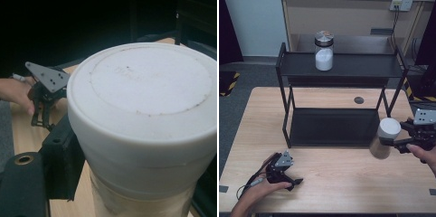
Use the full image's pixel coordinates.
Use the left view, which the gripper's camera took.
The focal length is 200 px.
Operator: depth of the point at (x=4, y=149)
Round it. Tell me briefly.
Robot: That's 48 inches.
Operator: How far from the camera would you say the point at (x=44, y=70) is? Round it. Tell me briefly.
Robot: About 16 inches.
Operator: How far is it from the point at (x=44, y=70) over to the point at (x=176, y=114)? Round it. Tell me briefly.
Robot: Somewhere around 15 inches.
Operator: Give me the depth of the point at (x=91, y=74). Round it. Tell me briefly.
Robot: It's about 3 inches away.
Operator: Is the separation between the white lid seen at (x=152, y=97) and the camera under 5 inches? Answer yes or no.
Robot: yes
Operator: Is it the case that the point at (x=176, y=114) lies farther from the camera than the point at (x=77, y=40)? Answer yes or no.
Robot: no
